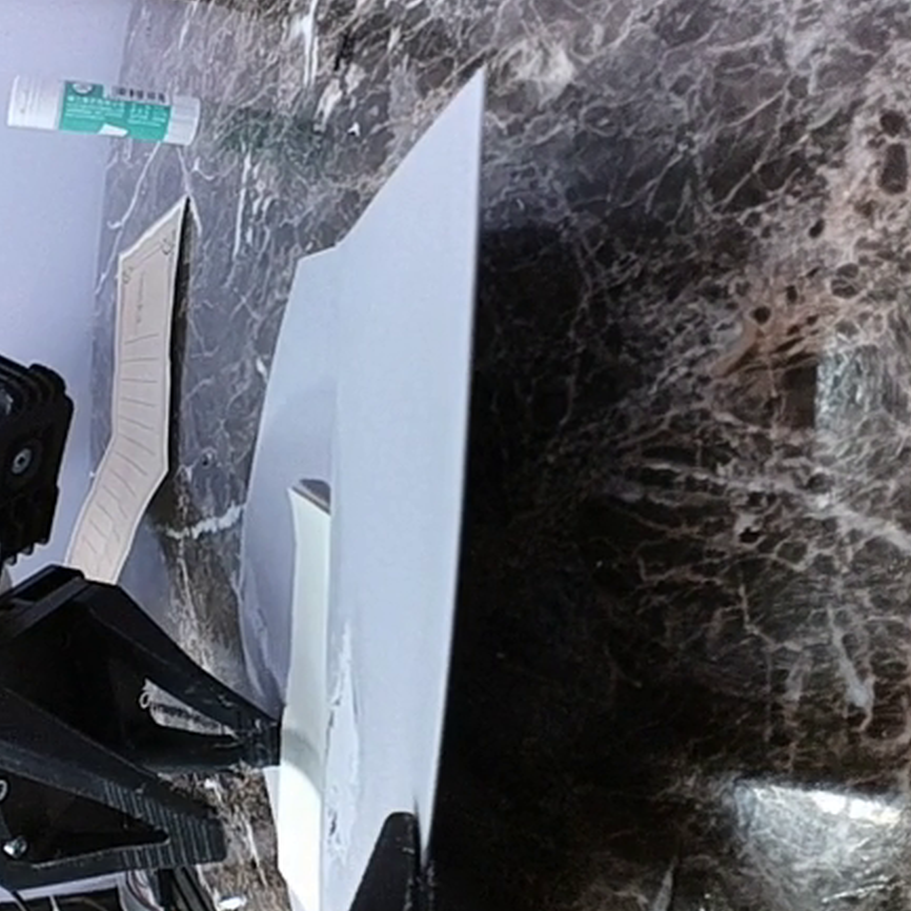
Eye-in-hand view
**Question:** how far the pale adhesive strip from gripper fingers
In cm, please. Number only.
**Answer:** 30.1

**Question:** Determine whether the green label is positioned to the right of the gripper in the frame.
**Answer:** no

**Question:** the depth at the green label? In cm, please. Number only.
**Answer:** 28.0

